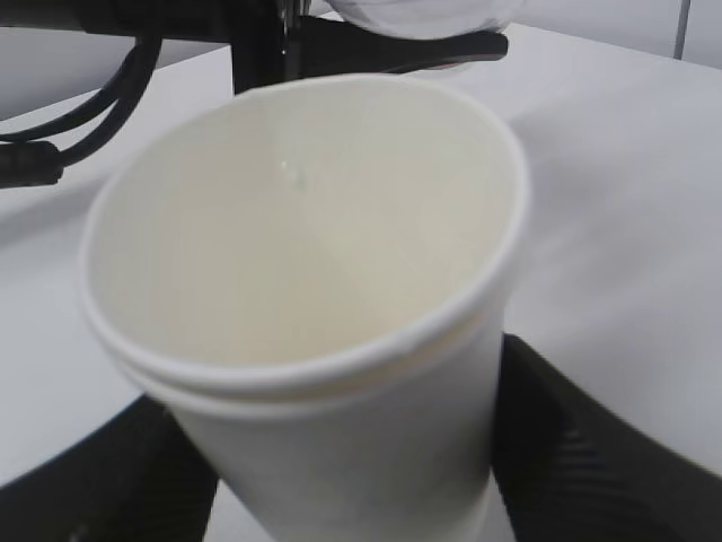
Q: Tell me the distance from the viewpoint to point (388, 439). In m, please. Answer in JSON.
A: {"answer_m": 0.080}
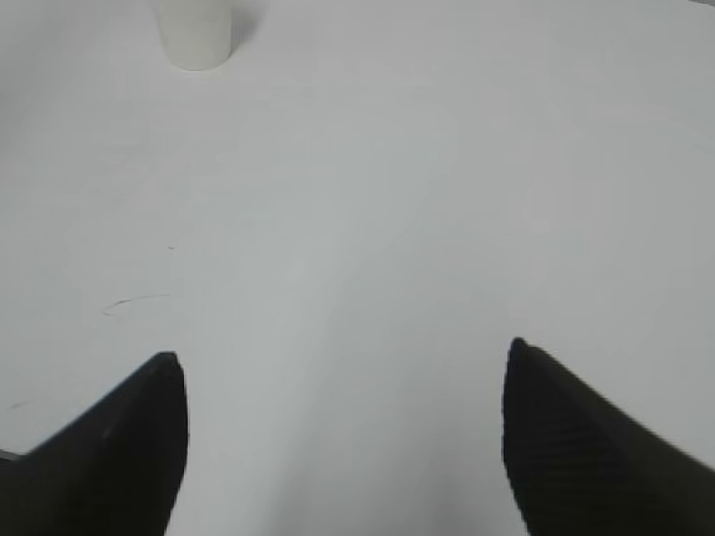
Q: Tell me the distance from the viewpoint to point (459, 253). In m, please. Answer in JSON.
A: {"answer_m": 0.420}
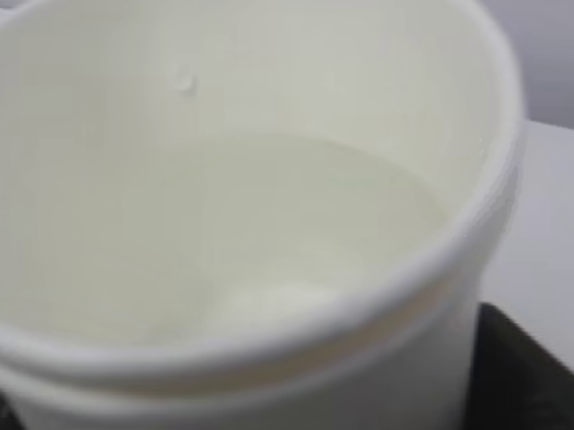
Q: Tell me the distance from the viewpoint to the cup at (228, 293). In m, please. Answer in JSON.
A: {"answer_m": 0.147}
